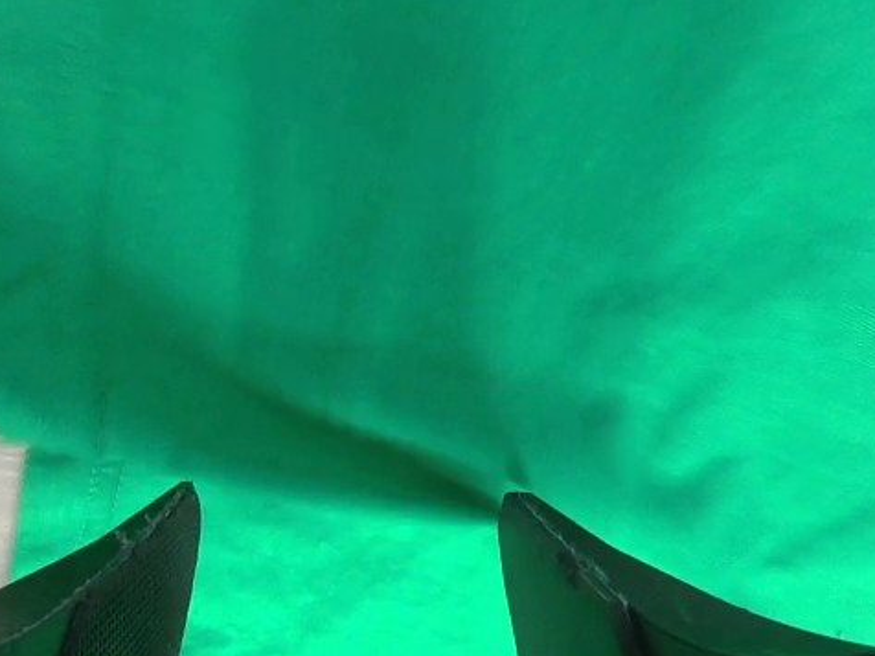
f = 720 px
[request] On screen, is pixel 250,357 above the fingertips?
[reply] Yes.
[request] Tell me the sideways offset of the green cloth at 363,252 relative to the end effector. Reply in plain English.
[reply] Best guess: 0.002 metres right.
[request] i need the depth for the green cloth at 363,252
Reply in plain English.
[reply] Somewhere near 0.132 metres.
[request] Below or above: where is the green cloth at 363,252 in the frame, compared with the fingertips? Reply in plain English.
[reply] The green cloth at 363,252 appears above the fingertips in the frame.
